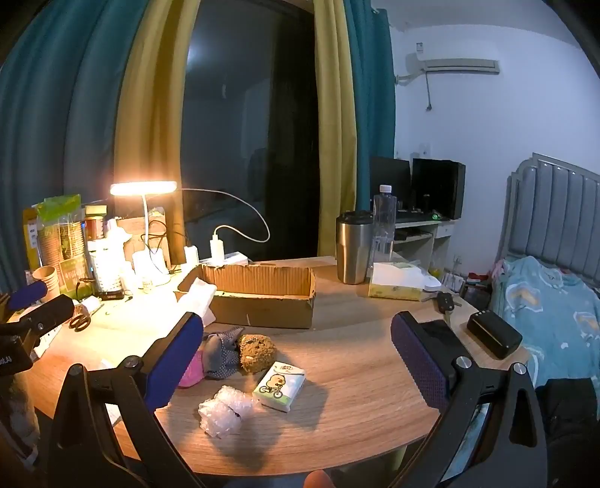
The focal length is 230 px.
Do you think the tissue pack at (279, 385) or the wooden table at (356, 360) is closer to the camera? The tissue pack.
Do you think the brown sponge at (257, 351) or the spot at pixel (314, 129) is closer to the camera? The brown sponge at (257, 351).
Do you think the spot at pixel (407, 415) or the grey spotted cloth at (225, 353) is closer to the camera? The spot at pixel (407, 415).
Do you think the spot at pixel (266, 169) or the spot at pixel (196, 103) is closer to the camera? The spot at pixel (196, 103).
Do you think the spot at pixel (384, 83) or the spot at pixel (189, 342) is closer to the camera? The spot at pixel (189, 342).
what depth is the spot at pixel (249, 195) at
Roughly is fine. 110 cm.
